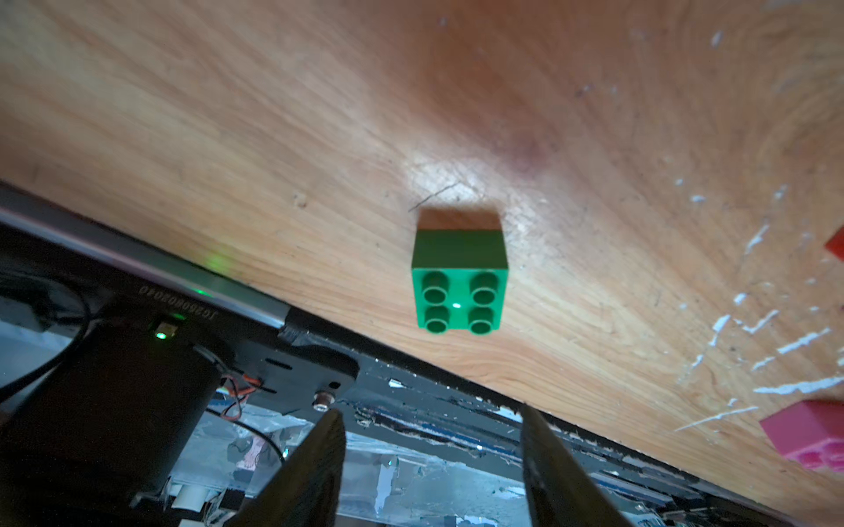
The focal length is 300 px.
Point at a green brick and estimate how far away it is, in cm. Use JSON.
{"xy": [459, 285], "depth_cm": 9.8}
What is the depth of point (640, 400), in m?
0.180
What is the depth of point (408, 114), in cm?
8.3
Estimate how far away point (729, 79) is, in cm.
7.2
